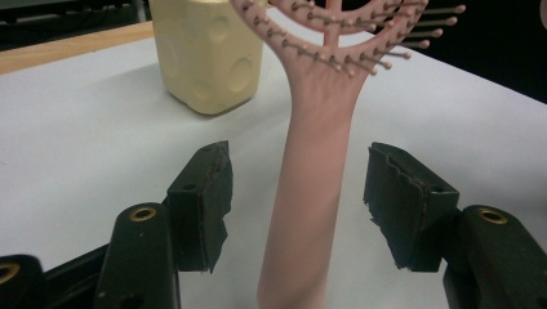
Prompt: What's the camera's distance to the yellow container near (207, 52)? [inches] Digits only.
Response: 9.0

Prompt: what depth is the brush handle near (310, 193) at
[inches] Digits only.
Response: 3.8

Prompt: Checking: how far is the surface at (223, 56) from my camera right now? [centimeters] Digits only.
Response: 23.7

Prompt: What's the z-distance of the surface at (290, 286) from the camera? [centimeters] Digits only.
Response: 10.3

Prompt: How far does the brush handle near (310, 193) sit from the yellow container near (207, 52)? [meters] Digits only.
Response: 0.177

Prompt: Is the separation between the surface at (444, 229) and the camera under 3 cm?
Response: no

